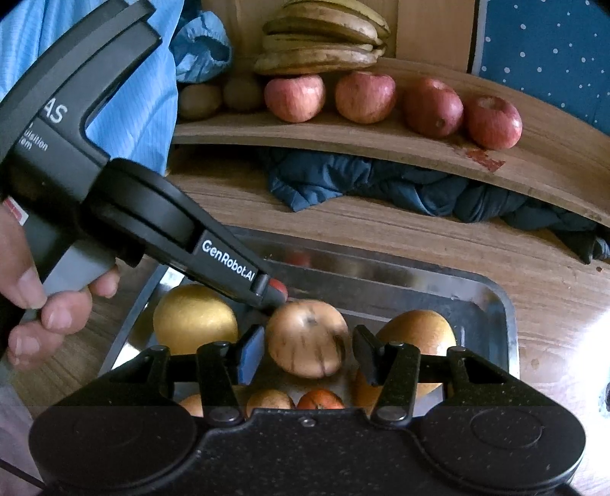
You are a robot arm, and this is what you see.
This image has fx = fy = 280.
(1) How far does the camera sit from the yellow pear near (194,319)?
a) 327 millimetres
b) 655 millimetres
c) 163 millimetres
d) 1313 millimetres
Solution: c)
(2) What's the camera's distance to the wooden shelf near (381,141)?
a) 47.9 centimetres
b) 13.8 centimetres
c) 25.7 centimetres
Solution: c)
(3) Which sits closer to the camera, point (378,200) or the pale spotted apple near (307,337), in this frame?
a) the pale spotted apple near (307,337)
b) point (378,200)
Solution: a)
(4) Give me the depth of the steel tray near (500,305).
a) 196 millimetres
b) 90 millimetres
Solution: a)
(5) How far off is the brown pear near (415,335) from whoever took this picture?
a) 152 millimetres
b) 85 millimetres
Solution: a)
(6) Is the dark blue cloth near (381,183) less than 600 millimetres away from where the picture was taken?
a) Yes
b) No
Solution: a)
